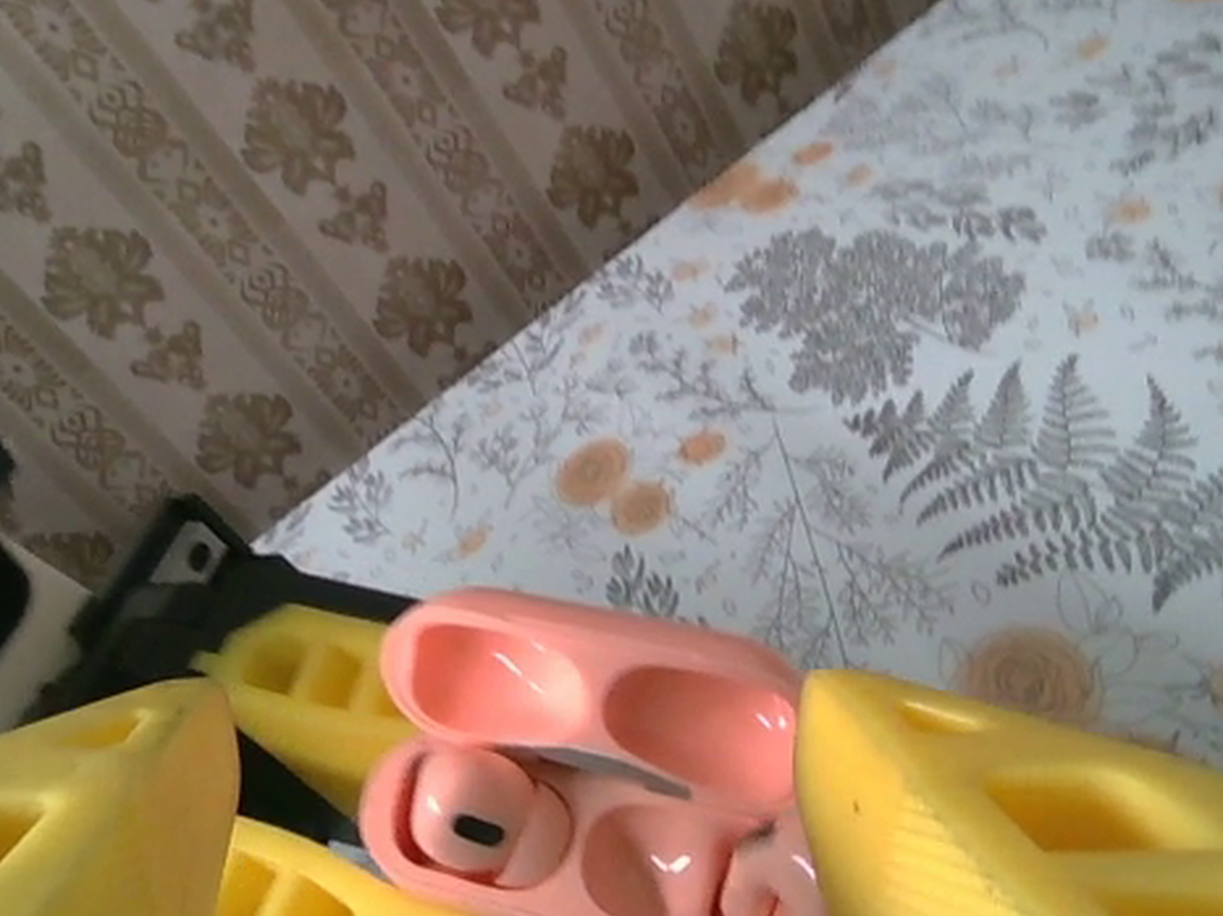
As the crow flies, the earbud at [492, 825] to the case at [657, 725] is 1.0 inches.
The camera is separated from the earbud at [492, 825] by 5.1 inches.
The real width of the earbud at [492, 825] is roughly 0.6 inches.
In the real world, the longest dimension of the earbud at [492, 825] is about 0.8 inches.
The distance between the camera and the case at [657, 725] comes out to 5.2 inches.
